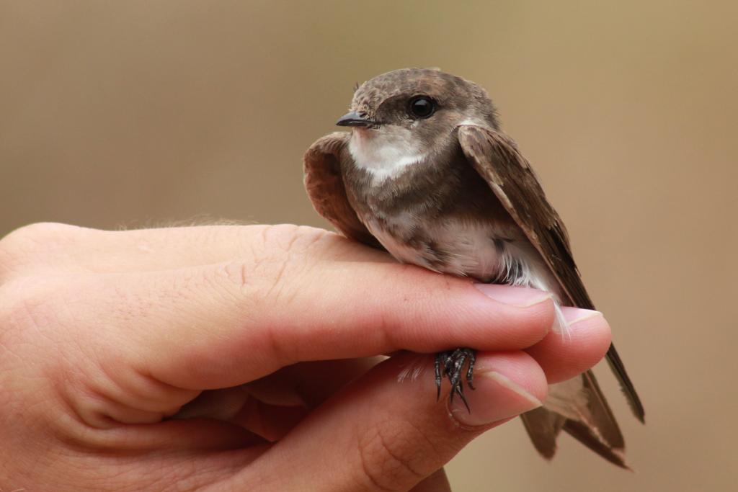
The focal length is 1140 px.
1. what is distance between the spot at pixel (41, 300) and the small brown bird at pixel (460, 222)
about 91 millimeters
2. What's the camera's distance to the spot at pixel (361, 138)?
about 261 millimeters
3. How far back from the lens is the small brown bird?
about 247 millimeters
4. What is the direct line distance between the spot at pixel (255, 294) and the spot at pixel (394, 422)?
about 38 millimeters
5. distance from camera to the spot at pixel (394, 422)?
about 229 millimeters
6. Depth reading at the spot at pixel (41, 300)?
about 241 millimeters
